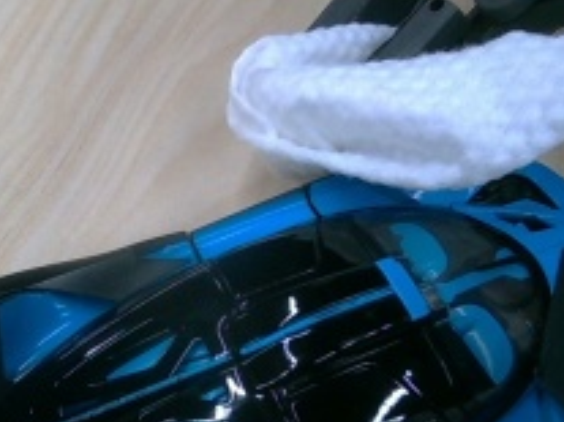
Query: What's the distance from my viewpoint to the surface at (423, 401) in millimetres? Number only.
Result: 90
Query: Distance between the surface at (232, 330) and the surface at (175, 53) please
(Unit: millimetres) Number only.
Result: 108
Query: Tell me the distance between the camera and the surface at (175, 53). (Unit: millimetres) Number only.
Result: 173
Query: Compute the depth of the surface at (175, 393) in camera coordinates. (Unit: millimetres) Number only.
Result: 85
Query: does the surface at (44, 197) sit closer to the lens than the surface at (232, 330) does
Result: Nope
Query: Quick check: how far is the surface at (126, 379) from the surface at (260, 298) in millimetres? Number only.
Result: 24
